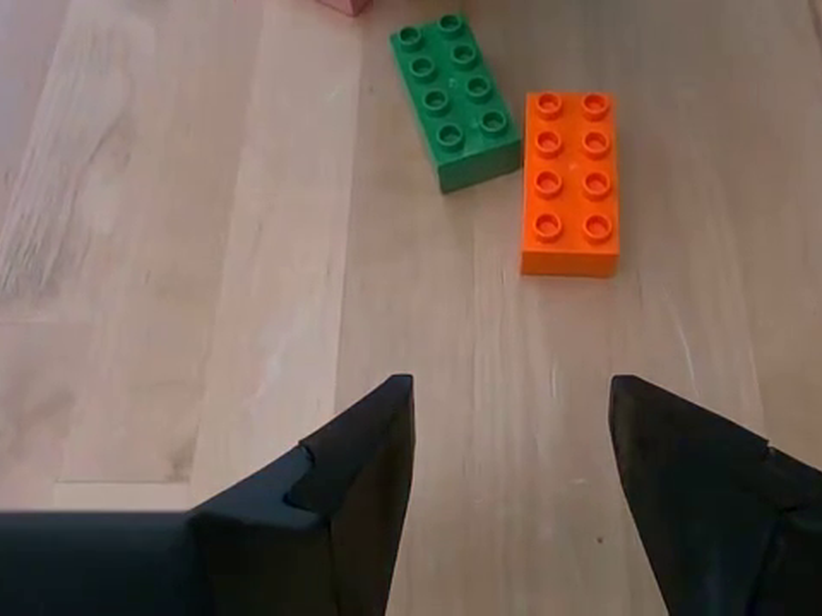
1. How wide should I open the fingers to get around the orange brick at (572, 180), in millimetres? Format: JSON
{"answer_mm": 30}
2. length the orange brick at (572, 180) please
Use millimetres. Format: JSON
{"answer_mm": 66}
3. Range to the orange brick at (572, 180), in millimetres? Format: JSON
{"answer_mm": 187}
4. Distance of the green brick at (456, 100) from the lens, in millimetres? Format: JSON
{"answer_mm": 201}
